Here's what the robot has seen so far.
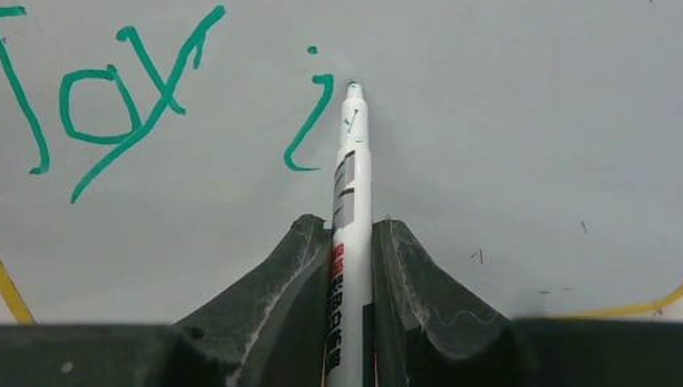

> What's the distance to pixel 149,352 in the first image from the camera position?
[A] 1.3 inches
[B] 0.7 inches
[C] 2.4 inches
[A]
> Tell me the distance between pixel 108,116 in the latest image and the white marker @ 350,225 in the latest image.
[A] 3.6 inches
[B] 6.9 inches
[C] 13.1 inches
[A]
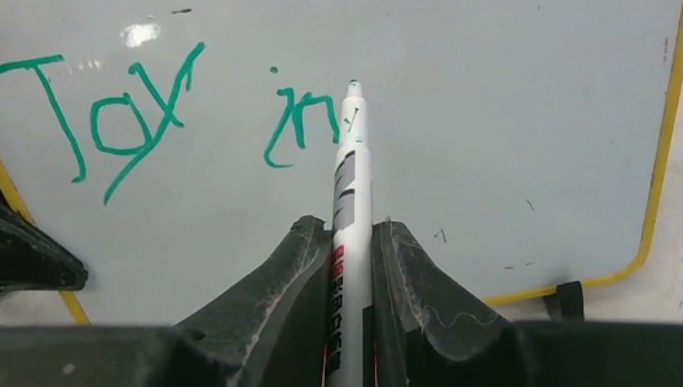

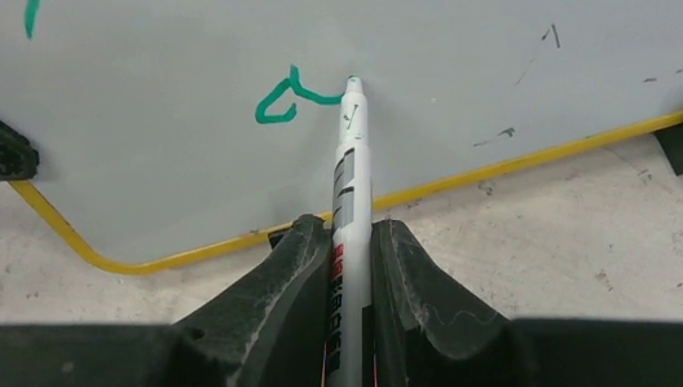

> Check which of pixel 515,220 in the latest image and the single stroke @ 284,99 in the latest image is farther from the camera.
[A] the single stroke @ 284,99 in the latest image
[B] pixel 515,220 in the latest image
[B]
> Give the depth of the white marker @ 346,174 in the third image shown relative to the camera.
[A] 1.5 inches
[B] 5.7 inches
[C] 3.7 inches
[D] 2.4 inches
[B]
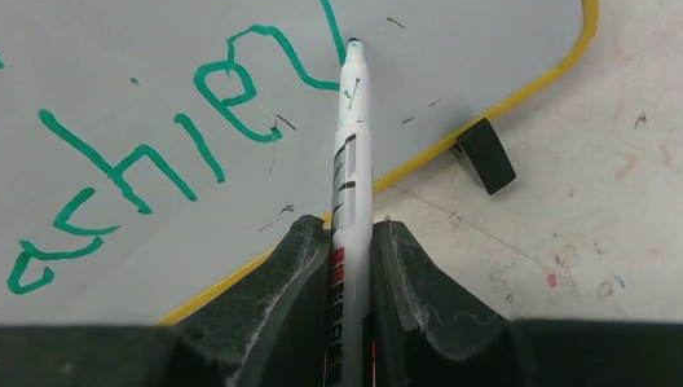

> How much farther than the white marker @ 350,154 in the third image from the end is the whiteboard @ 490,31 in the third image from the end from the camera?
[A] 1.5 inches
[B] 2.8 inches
[B]
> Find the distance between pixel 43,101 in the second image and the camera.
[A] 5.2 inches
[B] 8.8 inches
[B]
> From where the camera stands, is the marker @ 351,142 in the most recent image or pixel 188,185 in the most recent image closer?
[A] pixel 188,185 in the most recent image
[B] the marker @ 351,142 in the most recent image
[B]
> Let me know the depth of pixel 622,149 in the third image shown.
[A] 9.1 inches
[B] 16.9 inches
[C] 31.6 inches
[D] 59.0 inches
[A]
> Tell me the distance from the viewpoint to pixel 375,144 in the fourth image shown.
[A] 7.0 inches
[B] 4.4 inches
[A]
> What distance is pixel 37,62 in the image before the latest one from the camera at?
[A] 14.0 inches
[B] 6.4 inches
[B]
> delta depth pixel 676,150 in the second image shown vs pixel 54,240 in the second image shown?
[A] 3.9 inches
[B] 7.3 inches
[A]
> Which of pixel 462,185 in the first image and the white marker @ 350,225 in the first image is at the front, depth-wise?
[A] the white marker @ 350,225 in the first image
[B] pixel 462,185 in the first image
[A]
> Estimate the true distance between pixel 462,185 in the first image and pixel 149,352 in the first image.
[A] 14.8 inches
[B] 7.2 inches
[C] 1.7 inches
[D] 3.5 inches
[B]
